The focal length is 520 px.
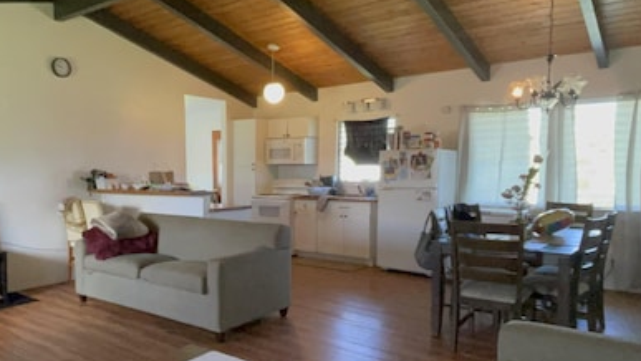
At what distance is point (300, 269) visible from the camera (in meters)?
6.23

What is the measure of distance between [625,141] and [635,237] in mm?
923

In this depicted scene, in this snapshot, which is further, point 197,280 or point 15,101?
point 15,101

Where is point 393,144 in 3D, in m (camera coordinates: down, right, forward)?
(-0.42, 0.84, 6.48)

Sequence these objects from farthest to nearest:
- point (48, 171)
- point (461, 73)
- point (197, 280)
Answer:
point (461, 73)
point (48, 171)
point (197, 280)

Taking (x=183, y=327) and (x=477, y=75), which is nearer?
(x=183, y=327)

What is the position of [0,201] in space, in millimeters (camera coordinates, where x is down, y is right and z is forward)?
(199, -3136, 4767)

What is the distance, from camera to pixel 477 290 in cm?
360

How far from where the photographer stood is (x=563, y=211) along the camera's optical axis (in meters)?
4.09

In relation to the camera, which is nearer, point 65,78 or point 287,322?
point 287,322

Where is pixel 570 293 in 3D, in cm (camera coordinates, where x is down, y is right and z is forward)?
(71, 152, 344)

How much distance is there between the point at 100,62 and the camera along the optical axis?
568 centimetres

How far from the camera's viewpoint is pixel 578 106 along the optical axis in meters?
5.75

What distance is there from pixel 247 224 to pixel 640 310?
3.40 m

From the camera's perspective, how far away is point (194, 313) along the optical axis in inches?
144

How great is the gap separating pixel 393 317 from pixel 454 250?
3.51ft

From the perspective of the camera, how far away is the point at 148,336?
143 inches

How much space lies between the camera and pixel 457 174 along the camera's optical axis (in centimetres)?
629

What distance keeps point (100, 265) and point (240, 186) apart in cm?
353

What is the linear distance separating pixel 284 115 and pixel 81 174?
126 inches

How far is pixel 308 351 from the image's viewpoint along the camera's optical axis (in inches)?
136

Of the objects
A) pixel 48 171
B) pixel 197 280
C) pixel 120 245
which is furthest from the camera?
pixel 48 171

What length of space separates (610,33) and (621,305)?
8.05 ft
